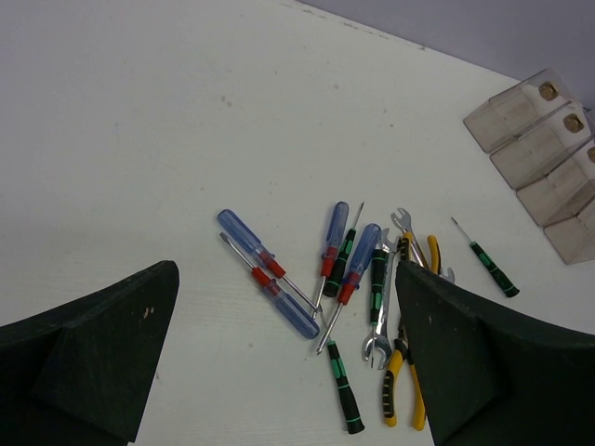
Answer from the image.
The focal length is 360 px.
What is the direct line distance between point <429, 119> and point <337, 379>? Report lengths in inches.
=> 17in
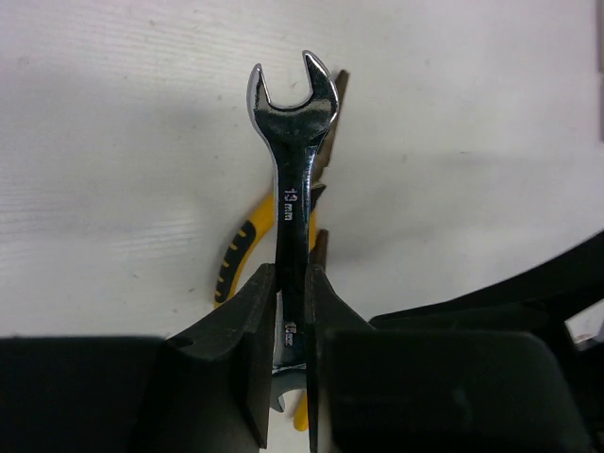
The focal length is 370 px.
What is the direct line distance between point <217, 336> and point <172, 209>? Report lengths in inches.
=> 5in
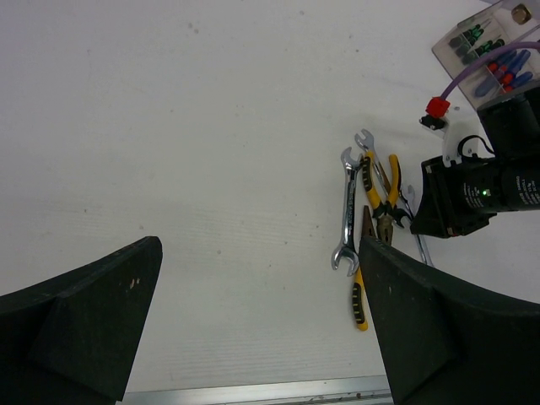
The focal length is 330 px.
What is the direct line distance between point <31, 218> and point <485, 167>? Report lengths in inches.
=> 19in
